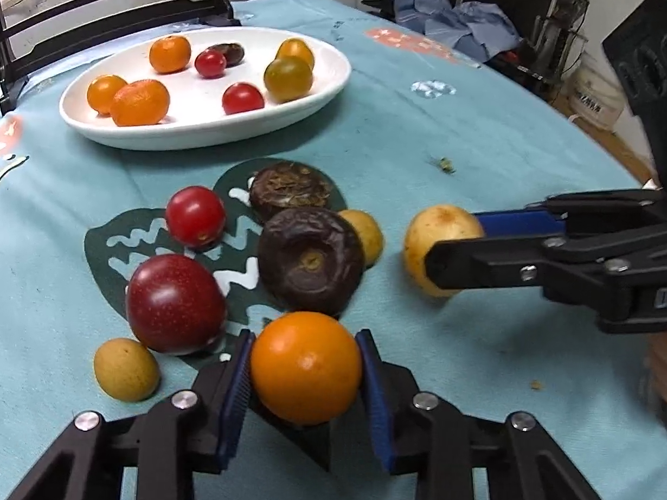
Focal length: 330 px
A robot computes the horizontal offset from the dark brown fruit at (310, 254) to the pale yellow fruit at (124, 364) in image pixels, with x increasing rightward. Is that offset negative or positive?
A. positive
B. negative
B
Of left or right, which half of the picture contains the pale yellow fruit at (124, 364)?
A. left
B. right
A
